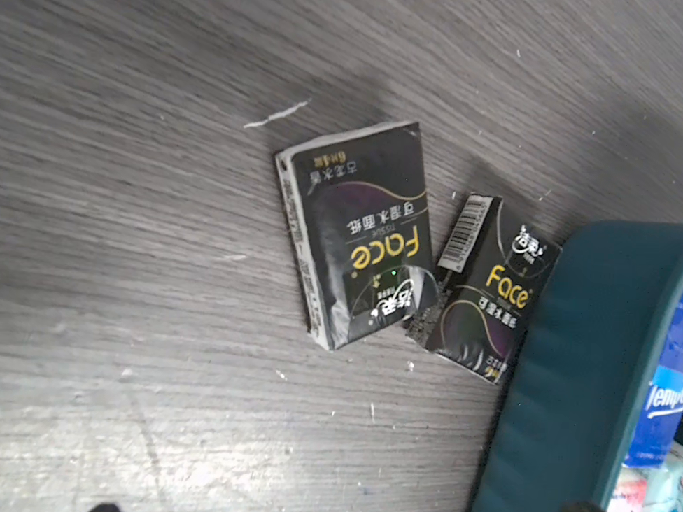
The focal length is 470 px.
- the black packet at x=359, y=234 est. width: 5 cm
- shallower of the black packet at x=359, y=234 and the box at x=576, y=371: the black packet
